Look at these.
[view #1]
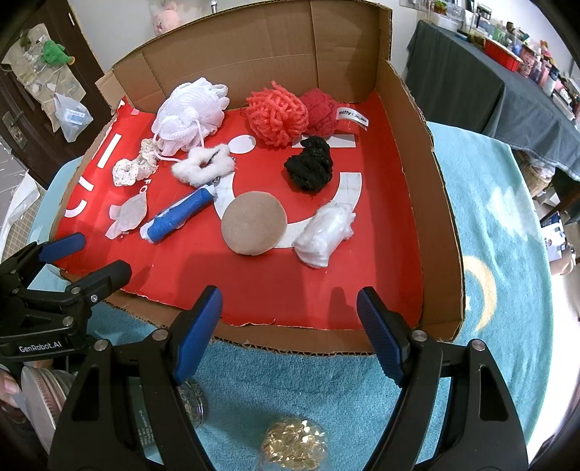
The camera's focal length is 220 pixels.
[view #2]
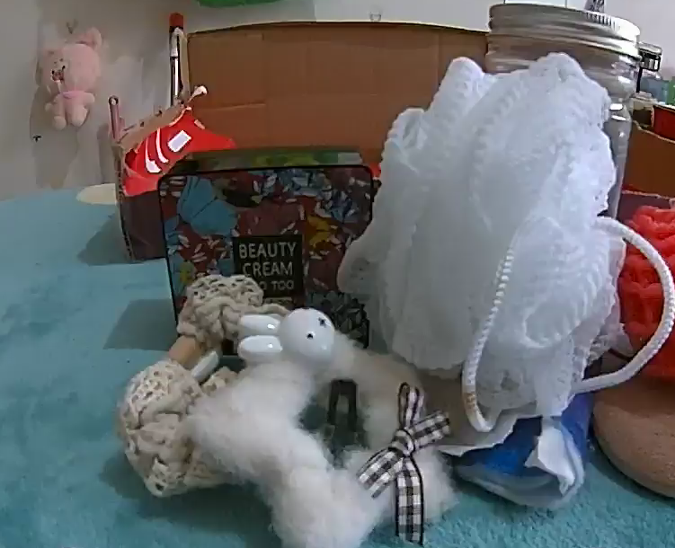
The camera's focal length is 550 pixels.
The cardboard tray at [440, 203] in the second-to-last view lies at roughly 95 mm from the camera.
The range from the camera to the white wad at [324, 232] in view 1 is 145 mm.
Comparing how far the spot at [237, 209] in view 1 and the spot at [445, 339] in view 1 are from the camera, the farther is the spot at [237, 209] in view 1.
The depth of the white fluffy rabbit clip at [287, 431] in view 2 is 111 mm.
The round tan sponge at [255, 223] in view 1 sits 170 mm from the camera.
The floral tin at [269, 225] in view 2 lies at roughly 176 mm from the camera.
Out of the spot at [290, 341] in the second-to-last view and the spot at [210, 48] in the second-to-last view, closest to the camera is the spot at [290, 341] in the second-to-last view.
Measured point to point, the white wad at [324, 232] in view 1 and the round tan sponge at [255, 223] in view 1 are 56 mm apart.
